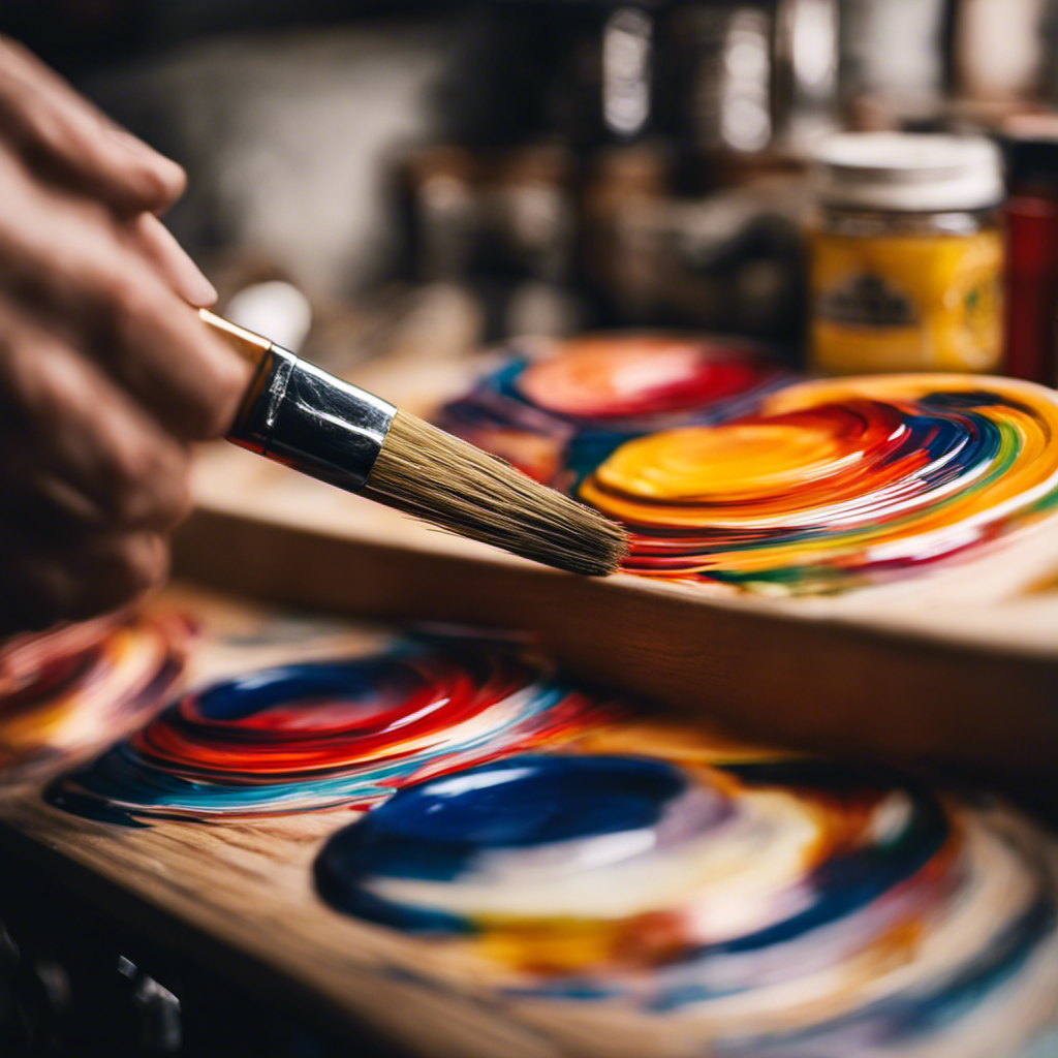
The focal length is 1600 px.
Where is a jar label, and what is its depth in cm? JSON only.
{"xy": [907, 303], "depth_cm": 48.8}
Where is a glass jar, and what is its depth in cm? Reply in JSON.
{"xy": [906, 254], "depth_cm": 48.5}
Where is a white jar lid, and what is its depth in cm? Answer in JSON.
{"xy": [909, 173], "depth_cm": 48.1}
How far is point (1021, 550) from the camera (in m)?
0.385
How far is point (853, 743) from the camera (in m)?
0.382
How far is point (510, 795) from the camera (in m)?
0.378
